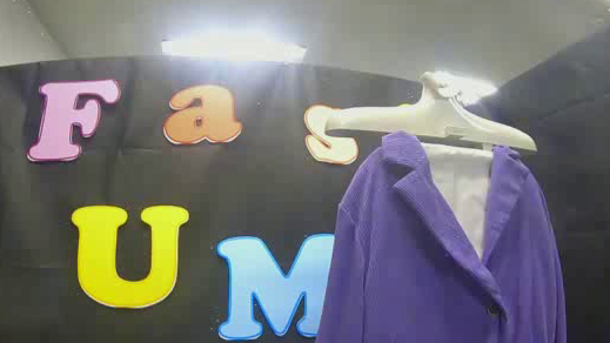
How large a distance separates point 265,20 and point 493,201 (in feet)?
8.022

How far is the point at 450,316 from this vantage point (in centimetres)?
45.4

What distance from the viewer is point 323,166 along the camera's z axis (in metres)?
1.188

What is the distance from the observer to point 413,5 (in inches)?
91.02

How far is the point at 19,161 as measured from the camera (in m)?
0.863

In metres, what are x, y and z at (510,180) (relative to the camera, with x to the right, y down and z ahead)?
(0.323, -0.004, 0.545)

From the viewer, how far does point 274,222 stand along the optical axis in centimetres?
106.2

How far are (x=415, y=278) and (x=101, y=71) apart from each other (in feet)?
3.710

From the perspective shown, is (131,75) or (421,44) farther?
(421,44)

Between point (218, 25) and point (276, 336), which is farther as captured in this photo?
point (218, 25)

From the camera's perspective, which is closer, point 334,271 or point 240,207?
point 334,271

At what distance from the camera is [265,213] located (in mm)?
1067

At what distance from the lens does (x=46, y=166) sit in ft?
2.950

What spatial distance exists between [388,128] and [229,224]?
598mm

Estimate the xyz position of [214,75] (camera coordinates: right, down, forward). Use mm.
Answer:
(-281, -377, 1235)

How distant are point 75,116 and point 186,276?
0.637m

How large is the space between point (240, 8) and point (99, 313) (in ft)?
7.675

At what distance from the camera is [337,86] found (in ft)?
4.520

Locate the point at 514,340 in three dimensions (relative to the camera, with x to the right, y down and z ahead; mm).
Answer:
(316, 244, 444)

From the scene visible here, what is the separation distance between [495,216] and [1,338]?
1.107 metres

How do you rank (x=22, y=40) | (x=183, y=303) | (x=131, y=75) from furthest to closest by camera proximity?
(x=22, y=40)
(x=131, y=75)
(x=183, y=303)

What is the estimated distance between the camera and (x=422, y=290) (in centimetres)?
46.3

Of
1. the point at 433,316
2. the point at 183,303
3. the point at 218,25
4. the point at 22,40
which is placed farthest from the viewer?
the point at 218,25
